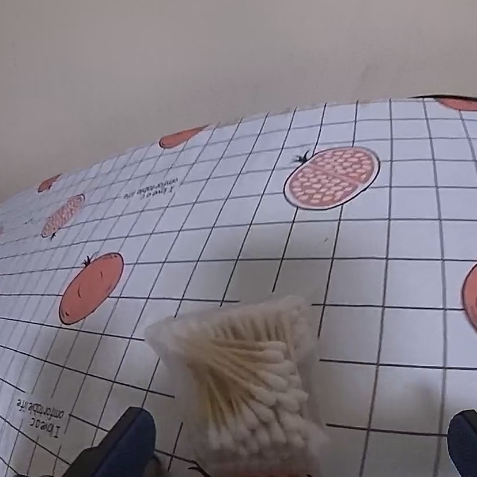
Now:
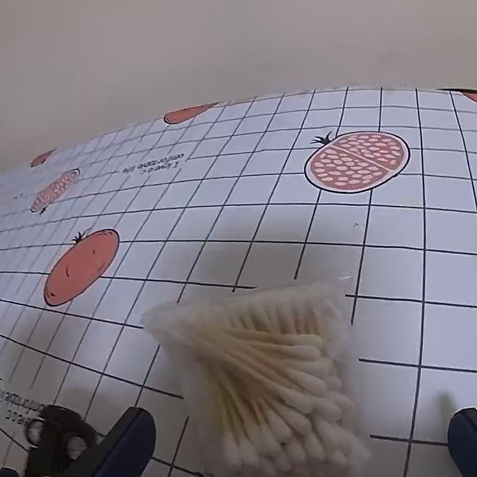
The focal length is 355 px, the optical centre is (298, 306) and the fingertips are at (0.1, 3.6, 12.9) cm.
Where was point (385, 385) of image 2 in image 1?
[348, 382]
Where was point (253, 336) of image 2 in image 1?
[232, 344]
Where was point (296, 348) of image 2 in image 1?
[265, 353]
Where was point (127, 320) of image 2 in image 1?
[132, 334]
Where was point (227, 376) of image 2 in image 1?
[212, 378]
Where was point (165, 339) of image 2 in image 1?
[162, 349]
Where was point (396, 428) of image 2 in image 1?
[356, 419]
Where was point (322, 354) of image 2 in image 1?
[286, 357]
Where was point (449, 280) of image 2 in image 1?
[408, 285]
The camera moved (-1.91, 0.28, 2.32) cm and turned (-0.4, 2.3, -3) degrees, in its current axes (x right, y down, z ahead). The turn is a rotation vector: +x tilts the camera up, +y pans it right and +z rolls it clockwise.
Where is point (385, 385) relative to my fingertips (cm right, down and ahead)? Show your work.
In image 1: (348, 382)
Lens distortion: small
Without the rotation = (348, 382) rotated by (0.4, -2.3, 3) degrees = (330, 381)
Shift in x = 330 - 385 = -55 px
Pixels from centre = 330 - 298 = 32 px
Depth = (focal length * move right - pixels from centre * move ahead) / shift = (355 * (-1.91) - 32 * 2.32) / (-55) = (-678.05 - 74.24) / (-55) = -752.29 / (-55) = 13.7 cm
Right of the camera: about 3.5 cm
Down from the camera: about 3.2 cm
From the fingertips = (right, down, depth) - fingertips = (3.5, 3.2, 13.7) - (0.1, 3.6, 12.9) = (3.4, -0.4, 0.8) cm
Between the fingers? maybe
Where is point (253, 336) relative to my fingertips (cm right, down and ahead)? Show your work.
In image 1: (232, 344)
Lens distortion: small
Without the rotation = (232, 344) rotated by (0.4, -2.3, 3) degrees = (215, 338)
Shift in x = 215 - 253 = -38 px
Pixels from centre = 215 - 298 = -83 px
Depth = (focal length * move right - pixels from centre * move ahead) / shift = (355 * (-1.91) - (-83) * 2.32) / (-38) = (-678.05 - (-192.56)) / (-38) = -485.49 / (-38) = 12.8 cm
Right of the camera = (x - centre x) * depth / focal length = (253 - 298) * 12.8 / 355 = -1.6 cm
Down from the camera = (y - centre y) * depth / focal length = (336 - 306) * 12.8 / 355 = 1.1 cm
From the fingertips = (right, down, depth) - fingertips = (-1.6, 1.1, 12.8) - (0.1, 3.6, 12.9) = (-1.7, -2.5, -0.1) cm
Between the fingers? no
